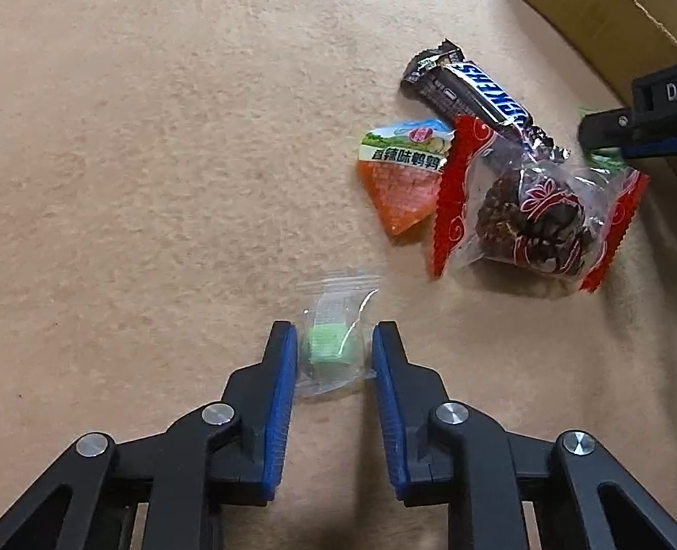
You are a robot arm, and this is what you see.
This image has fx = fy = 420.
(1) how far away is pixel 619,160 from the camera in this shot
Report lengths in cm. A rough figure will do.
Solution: 18 cm or so.
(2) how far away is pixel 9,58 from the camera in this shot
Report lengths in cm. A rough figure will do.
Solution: 14 cm or so.
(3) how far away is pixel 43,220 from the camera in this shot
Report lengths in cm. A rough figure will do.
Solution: 12 cm or so.
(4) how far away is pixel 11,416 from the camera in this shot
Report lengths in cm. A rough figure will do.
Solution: 10 cm or so.
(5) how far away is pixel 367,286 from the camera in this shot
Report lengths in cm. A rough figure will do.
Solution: 14 cm or so.
